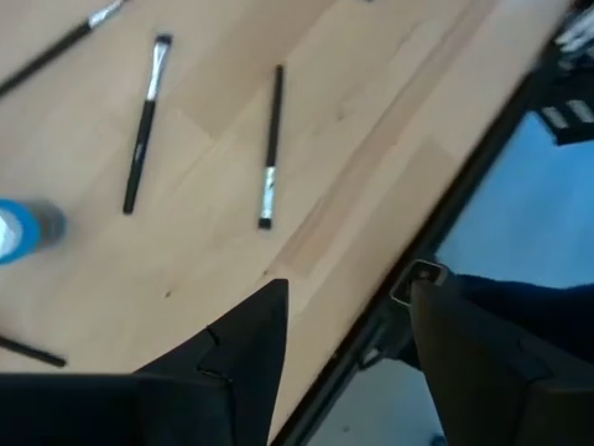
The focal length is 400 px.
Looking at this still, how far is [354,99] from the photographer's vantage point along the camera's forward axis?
34.7 centimetres

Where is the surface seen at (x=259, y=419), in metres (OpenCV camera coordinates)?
(-0.007, 0.037, 0.075)

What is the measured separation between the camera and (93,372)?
28.9cm

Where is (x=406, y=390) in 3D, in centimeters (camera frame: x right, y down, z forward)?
(38.3, 58.6, 137.6)

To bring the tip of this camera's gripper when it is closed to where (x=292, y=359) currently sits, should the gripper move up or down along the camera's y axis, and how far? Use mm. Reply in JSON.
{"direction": "down", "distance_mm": 96}

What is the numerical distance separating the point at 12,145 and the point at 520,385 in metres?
0.315

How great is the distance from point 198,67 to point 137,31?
47 millimetres

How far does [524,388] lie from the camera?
0.057 metres

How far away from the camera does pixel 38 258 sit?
27.6 cm

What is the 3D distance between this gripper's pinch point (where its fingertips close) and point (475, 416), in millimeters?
45

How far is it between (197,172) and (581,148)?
5.984 feet

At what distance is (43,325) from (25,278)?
0.113 feet

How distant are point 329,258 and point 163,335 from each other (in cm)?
14.5

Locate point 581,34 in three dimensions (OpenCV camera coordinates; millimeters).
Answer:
(302, -201, 413)

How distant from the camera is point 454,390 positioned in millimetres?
79

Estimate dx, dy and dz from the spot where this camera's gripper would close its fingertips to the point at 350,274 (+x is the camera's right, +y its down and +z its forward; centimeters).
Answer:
(3.4, 2.5, 24.4)

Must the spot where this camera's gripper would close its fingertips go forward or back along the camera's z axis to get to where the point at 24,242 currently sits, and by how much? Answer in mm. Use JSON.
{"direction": "forward", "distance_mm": 95}

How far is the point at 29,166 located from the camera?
27.3cm

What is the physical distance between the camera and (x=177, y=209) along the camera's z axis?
0.996 feet

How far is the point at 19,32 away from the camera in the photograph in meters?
0.268

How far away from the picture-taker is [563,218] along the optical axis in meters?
1.589

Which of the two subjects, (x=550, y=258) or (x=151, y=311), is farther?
(x=550, y=258)

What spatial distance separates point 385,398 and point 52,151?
1338 millimetres

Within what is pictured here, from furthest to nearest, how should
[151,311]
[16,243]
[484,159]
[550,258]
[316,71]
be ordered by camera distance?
[550,258]
[484,159]
[316,71]
[151,311]
[16,243]

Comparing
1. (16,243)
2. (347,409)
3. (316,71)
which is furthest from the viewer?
(347,409)

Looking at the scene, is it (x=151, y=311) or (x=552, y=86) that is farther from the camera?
(x=552, y=86)

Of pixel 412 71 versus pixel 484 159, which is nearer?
pixel 412 71
